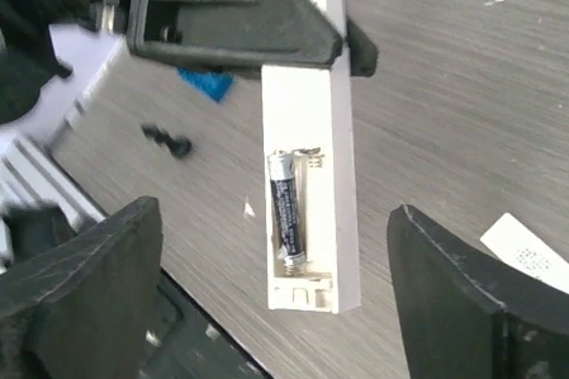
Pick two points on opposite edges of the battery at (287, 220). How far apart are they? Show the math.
Physical span ≈ 4.5 cm
Endpoints: (280, 151), (293, 273)
Span in the image = sqrt((293 - 280)^2 + (273 - 151)^2) = 123 px
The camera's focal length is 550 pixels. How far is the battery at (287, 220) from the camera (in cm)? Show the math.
Distance = focal length * physical span / span in the image = 550 * 4.5 / 123 = 20.1 cm
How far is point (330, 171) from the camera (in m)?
0.196
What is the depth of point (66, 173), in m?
0.694
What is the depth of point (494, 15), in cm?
46.7
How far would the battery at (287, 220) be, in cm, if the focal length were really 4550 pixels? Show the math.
Distance = focal length * physical span / span in the image = 4550 * 4.5 / 123 = 166.5 cm
